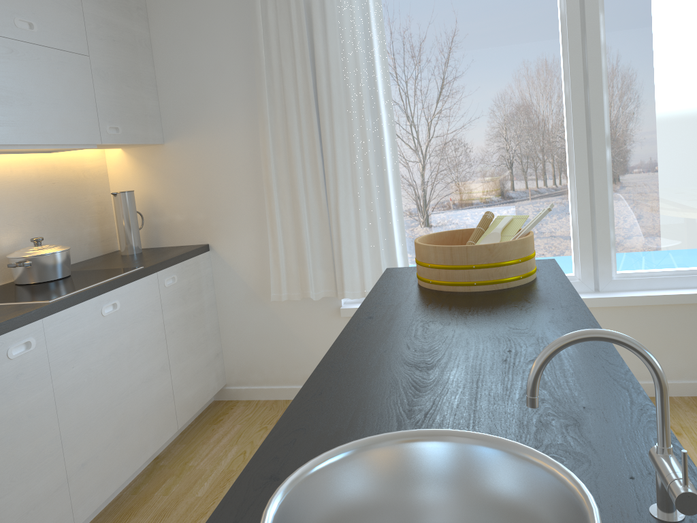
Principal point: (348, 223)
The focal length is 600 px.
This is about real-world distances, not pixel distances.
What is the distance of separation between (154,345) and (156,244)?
87 centimetres

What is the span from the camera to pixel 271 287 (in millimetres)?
3374

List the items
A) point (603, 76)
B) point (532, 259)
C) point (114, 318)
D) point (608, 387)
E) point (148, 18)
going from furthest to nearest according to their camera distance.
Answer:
point (148, 18)
point (603, 76)
point (114, 318)
point (532, 259)
point (608, 387)

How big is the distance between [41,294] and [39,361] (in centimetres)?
35

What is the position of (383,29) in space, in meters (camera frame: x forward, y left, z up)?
(3.13, -0.18, 1.01)

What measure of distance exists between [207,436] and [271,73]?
6.39 ft

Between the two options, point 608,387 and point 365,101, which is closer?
point 608,387

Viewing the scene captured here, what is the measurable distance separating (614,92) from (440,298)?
1.92 meters

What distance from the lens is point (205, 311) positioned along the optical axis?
341 centimetres

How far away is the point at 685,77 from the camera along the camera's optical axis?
2.97m

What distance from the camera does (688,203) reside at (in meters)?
3.04

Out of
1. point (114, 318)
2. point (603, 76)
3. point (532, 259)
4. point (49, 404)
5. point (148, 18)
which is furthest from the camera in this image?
point (148, 18)

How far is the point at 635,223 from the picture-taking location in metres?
3.11

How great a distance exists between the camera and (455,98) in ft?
10.5

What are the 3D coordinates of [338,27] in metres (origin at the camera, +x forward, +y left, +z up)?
(3.13, 0.05, 1.02)

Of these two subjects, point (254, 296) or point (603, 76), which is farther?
point (254, 296)

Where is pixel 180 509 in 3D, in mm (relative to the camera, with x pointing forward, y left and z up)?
(2496, 695, -1183)

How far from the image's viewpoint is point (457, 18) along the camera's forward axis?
10.4 feet

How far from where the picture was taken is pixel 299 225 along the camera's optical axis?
10.7 ft

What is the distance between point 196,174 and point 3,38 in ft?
4.27

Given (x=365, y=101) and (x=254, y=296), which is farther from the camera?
(x=254, y=296)

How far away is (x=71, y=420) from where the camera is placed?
2.27 m

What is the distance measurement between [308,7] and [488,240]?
72.2 inches
